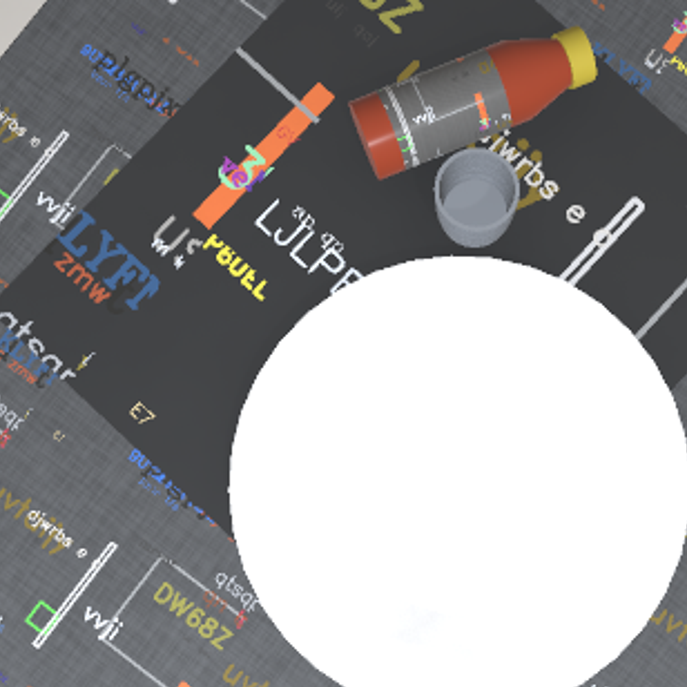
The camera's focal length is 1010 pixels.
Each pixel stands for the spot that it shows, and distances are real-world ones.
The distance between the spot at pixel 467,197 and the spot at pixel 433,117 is 5cm.
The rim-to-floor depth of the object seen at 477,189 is 4cm.
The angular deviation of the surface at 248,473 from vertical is 68°.
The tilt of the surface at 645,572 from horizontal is 22°.
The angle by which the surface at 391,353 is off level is 18°.
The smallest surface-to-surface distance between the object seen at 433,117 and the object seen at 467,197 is 1cm.
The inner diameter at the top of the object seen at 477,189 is 4cm.
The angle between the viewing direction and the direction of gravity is 11°.
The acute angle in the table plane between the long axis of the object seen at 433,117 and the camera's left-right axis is 22°.
